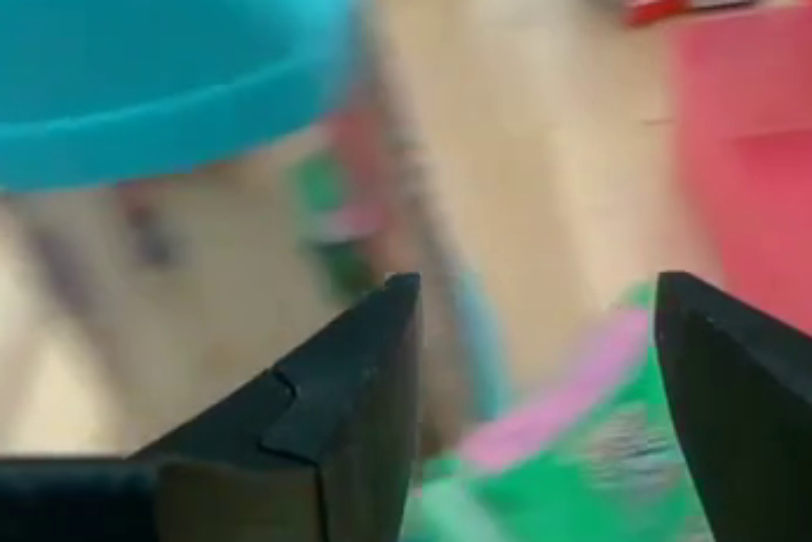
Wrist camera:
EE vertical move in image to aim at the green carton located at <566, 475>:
down
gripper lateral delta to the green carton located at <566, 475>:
0.9 cm to the right
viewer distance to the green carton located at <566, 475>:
14.3 cm
